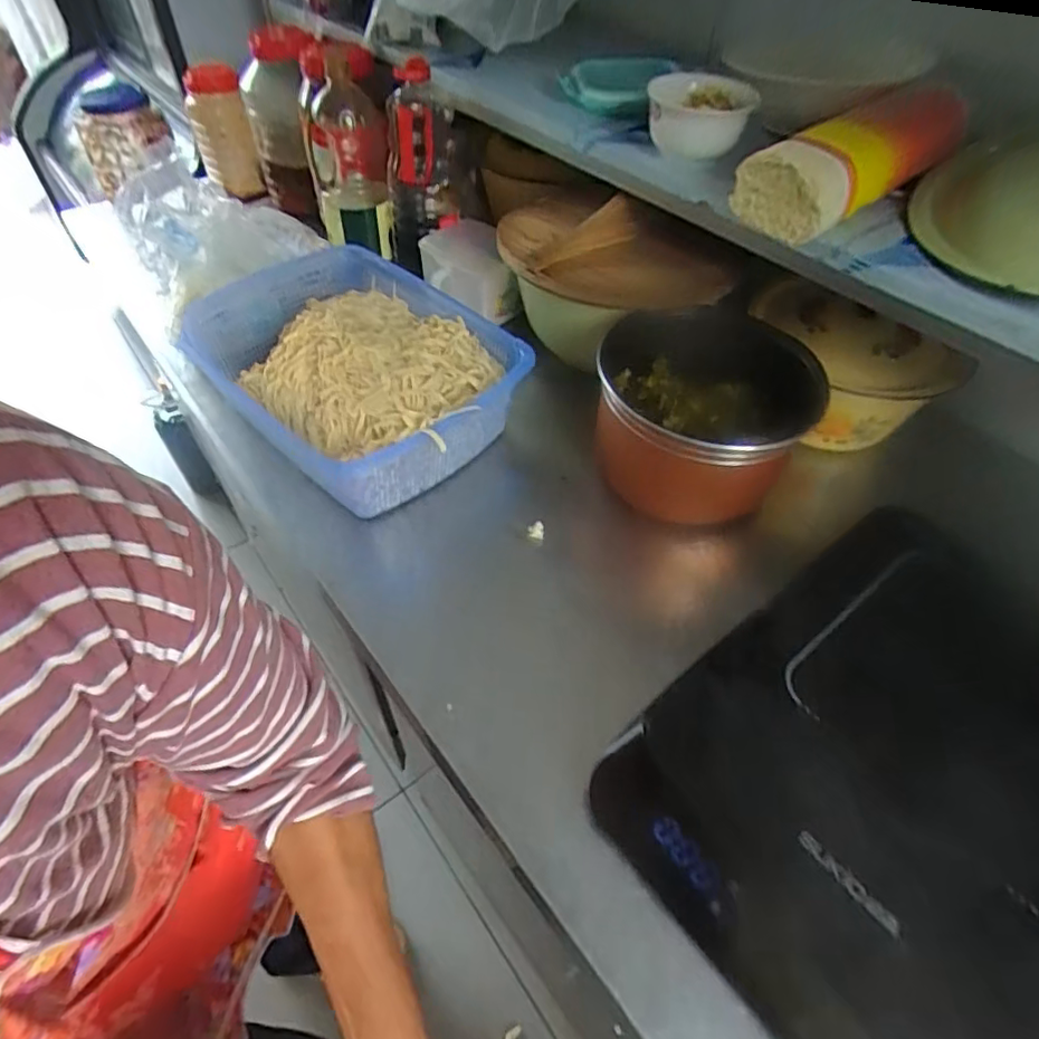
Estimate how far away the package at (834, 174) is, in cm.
60.3
